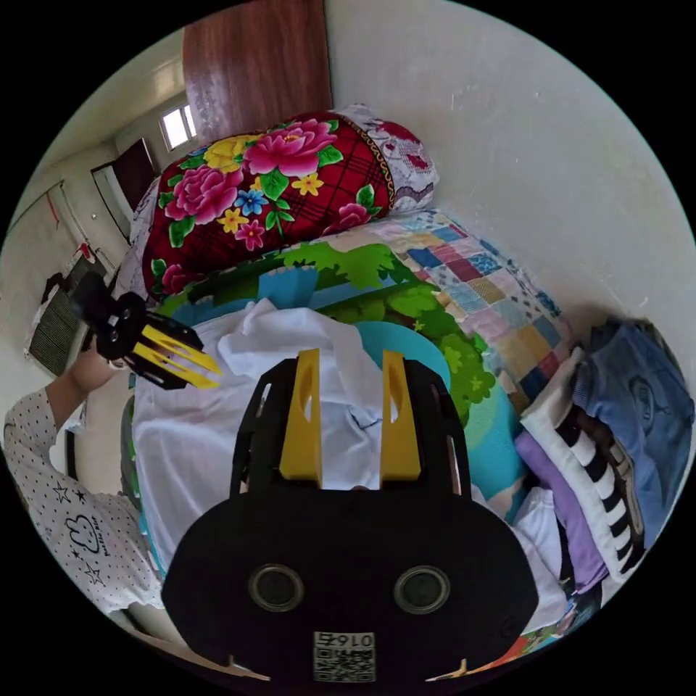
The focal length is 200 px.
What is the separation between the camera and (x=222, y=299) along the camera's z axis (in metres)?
0.322

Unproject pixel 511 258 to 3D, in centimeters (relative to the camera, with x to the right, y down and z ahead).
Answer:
(35.7, -21.2, 33.8)

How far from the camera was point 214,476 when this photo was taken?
0.601 feet

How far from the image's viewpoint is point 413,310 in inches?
11.53

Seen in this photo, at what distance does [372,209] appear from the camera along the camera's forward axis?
380mm

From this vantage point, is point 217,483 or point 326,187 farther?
point 326,187

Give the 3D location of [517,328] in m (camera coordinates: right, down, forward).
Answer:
(0.282, -0.043, 0.275)

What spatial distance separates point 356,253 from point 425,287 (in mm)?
148

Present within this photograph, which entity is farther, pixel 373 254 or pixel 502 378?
pixel 373 254

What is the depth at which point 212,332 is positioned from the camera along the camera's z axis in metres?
0.286

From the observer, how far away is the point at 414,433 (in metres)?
0.070

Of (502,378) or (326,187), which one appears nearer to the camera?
(502,378)

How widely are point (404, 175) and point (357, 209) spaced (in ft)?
0.506

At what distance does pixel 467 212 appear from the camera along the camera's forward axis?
1.264ft

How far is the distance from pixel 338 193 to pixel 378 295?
0.245 m

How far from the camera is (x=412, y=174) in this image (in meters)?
0.355

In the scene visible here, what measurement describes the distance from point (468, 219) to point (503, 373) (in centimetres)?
40.7

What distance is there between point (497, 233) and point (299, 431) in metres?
0.538

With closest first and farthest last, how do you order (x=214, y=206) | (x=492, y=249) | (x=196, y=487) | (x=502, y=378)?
(x=196, y=487) < (x=502, y=378) < (x=214, y=206) < (x=492, y=249)

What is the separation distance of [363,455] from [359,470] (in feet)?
0.054

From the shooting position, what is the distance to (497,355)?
0.250 metres

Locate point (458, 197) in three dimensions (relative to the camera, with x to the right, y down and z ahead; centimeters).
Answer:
(27.4, -39.6, 38.3)

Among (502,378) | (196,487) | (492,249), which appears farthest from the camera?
(492,249)
